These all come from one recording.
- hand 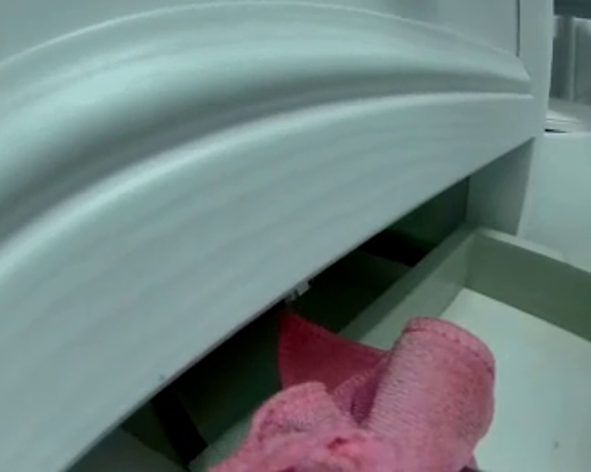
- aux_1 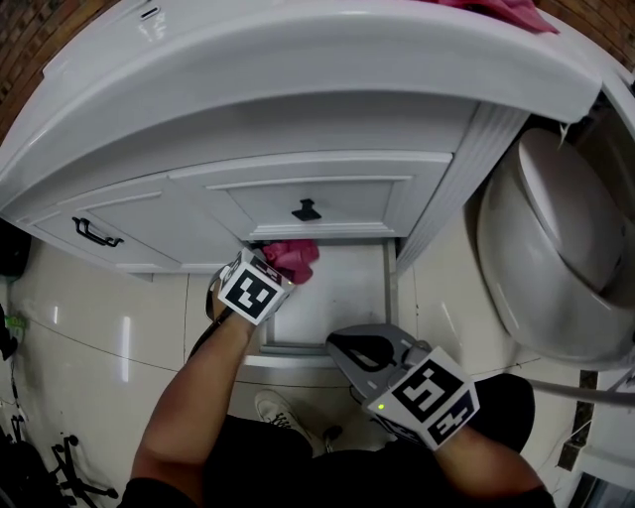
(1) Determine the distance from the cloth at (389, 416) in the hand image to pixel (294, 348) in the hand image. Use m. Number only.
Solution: 0.058
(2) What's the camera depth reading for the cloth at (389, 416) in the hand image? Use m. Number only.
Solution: 0.059
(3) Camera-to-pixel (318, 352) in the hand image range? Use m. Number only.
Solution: 0.109
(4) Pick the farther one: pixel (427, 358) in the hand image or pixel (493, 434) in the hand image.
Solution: pixel (493, 434) in the hand image
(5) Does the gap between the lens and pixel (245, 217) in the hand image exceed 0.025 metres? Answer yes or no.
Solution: yes
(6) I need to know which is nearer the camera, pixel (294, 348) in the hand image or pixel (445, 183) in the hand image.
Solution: pixel (445, 183) in the hand image
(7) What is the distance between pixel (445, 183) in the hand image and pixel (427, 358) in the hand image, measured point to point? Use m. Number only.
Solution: 0.059
